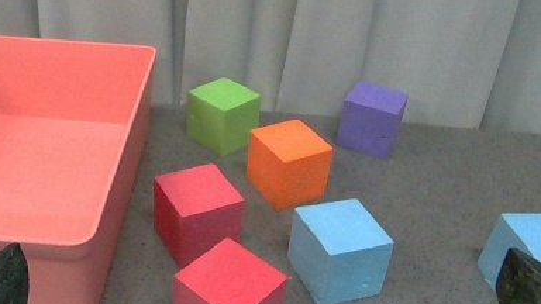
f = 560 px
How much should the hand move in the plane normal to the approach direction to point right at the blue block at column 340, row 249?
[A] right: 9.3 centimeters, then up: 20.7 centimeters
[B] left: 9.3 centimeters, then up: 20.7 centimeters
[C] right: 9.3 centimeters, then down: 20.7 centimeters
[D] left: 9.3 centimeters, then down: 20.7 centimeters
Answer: [C] right: 9.3 centimeters, then down: 20.7 centimeters
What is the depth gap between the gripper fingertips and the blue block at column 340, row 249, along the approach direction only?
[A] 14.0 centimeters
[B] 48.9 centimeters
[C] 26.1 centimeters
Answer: [C] 26.1 centimeters
